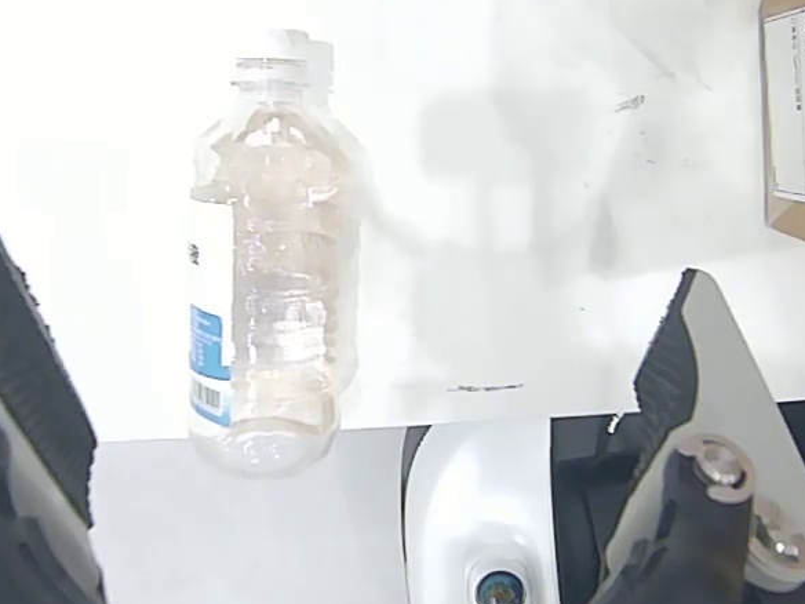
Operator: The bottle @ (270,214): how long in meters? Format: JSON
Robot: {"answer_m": 0.190}
